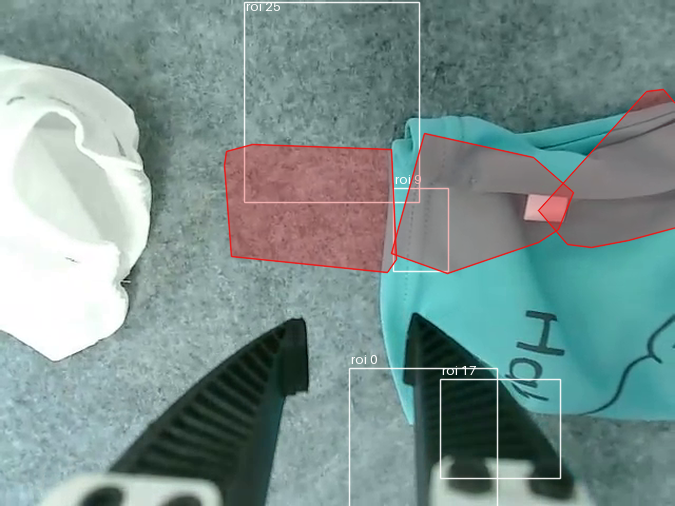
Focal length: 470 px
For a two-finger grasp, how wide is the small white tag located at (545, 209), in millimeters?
The small white tag located at (545, 209): about 11 millimetres.
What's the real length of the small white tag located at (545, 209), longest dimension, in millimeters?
It's about 16 millimetres long.
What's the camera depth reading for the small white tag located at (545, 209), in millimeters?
192 millimetres, roughly.
